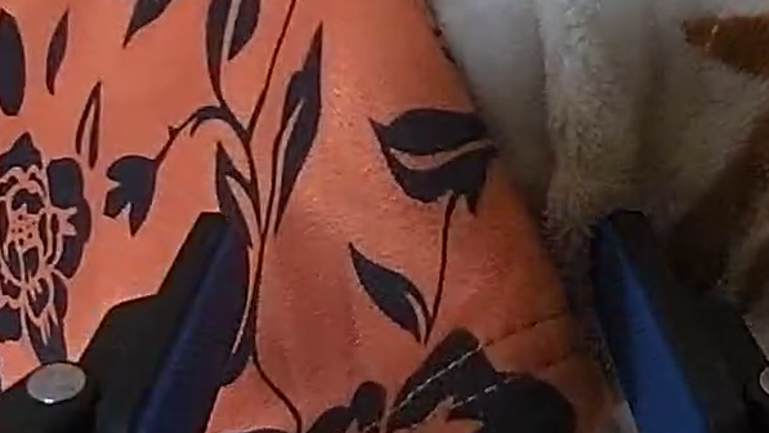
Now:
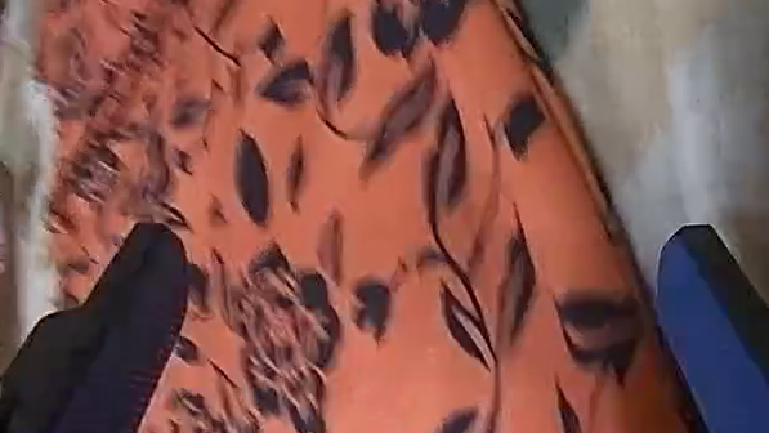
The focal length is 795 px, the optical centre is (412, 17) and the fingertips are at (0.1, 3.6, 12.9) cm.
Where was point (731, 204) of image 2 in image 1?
[588, 7]
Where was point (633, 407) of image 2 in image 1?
[490, 234]
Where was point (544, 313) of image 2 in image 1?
[341, 152]
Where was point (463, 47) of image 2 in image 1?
out of view
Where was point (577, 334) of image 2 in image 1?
[409, 158]
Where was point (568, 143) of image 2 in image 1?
out of view
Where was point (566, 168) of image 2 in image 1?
out of view
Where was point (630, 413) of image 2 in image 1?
[488, 241]
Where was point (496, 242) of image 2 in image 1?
[280, 83]
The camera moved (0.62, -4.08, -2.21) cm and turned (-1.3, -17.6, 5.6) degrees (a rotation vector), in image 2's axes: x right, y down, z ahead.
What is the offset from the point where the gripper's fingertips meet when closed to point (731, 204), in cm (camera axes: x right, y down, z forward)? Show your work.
In image 1: (588, 7)
Lens distortion: significant, but it mostly cancels in the depth
With the camera's turn undone = (588, 7) rotated by (1.3, 17.6, -5.6) degrees = (869, -46)
Disparity in y = -46 − 204 = -250 px
Pixels from centre = -46 − 17 = -63 px
Depth = (focal length × move down − pixels from centre × move ahead) ÷ disparity = (795 × (-4.08) − (-63) × (-2.21)) ÷ (-250) = (-3243.6 − 139.23) ÷ (-250) = -3382.83 ÷ (-250) = 13.5 cm
Right of the camera ≈ 5.9 cm
Down from the camera ≈ 3.4 cm
From the fingertips = (right, down, depth) − fingertips = (5.9, 3.4, 13.5) − (0.1, 3.6, 12.9) = (5.8, -0.2, 0.6) cm
Between the fingers? no
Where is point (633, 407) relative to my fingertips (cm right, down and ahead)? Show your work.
In image 1: (490, 234)
Lens distortion: too large to triangulate
Depth ≈ 13.0 cm
Right of the camera ≈ 4.1 cm
Down from the camera ≈ 7.2 cm
From the fingertips = (right, down, depth) − fingertips = (4.1, 7.2, 13.0) − (0.1, 3.6, 12.9) = (4.0, 3.6, 0.1) cm
Between the fingers? no
